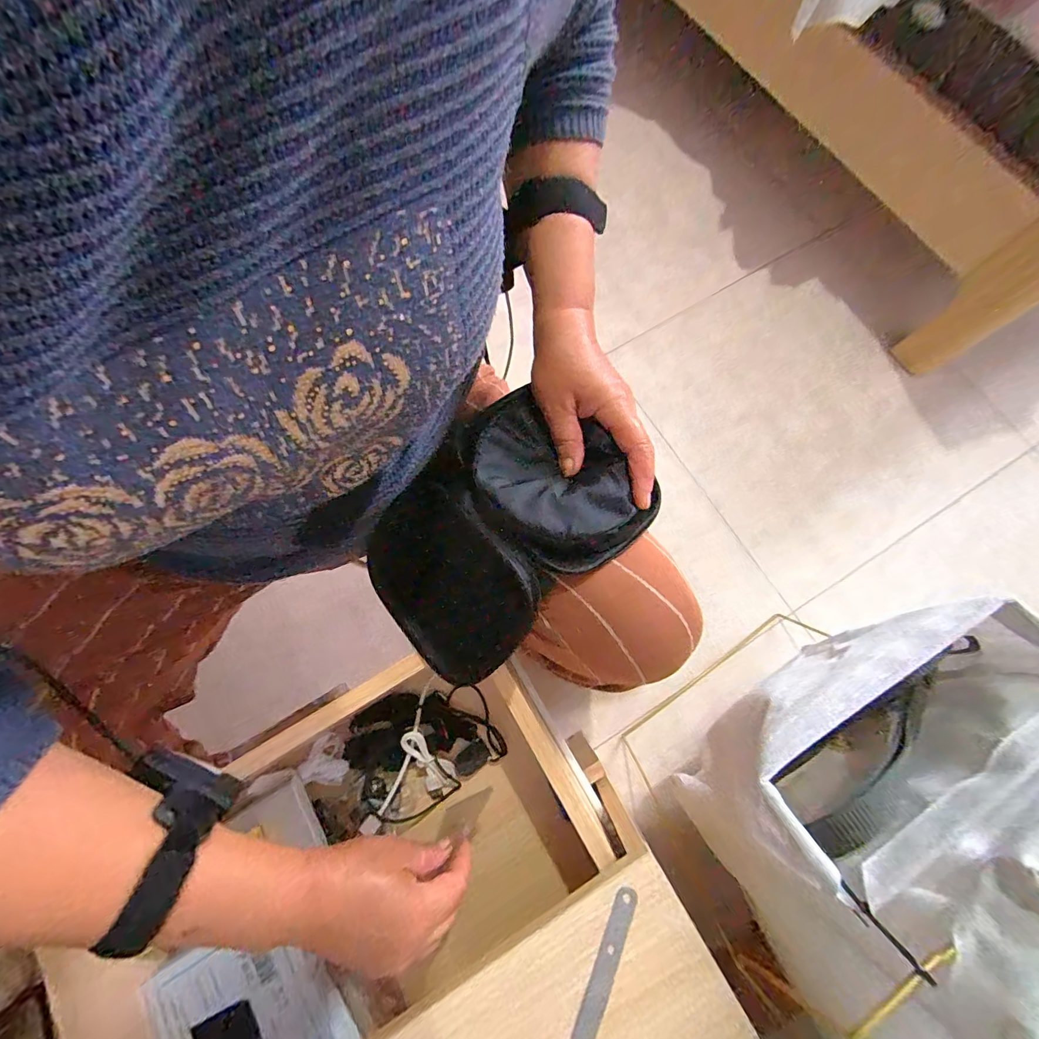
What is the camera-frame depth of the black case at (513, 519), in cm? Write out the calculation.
Edges: (395, 623), (604, 428)
Physical size parallel to the image plane: about 22.0 cm
Size in pixels = sqrt((604 - 395)^2 + (623 - 428)^2) = 286 px
Focal length: about 440 px
Distance from the camera = focal length * physical size / size in pixels = 440 * 22.0 / 286 = 33.8 cm
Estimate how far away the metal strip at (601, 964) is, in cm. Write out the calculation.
Edges: (632, 887), (582, 1038)
Physical size parallel to the image plane: about 11.4 cm
Size in pixels = sqrt((632 - 582)^2 + (1038 - 887)^2) = 159 px
Distance from the camera = focal length * physical size / size in pixels = 440 * 11.4 / 159 = 31.5 cm
